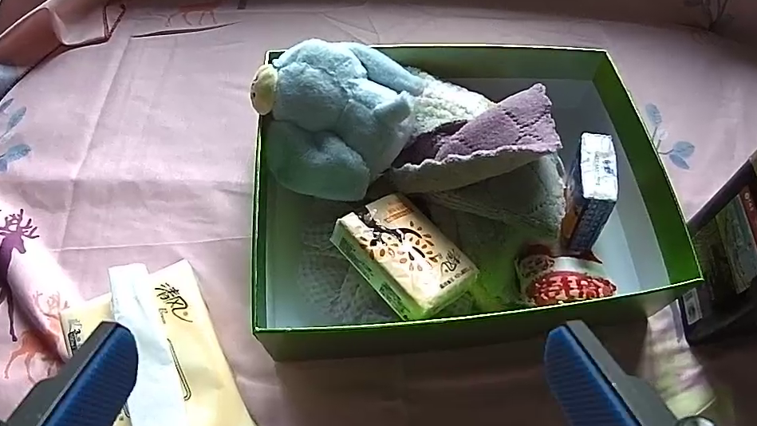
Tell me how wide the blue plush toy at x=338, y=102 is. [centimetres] 9.9 cm
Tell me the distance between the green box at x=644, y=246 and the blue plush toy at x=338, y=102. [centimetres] 23.8 cm
